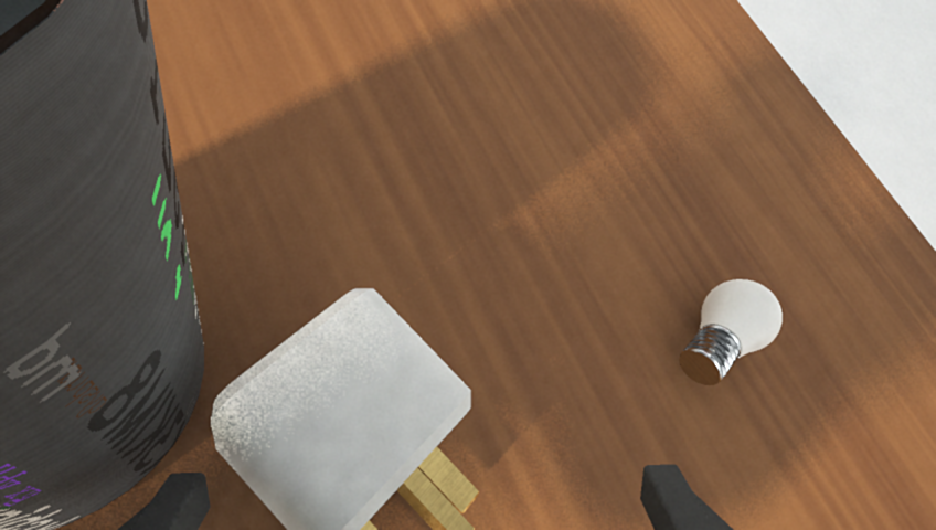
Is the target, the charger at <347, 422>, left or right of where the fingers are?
Left.
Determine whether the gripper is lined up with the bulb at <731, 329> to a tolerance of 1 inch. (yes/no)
No.
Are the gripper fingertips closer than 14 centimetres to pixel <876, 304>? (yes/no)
No.
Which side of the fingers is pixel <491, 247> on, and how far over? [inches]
0.7 inches to the right.
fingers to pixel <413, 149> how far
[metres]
0.118 metres.
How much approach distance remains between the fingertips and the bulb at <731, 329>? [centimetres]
7.4 centimetres.
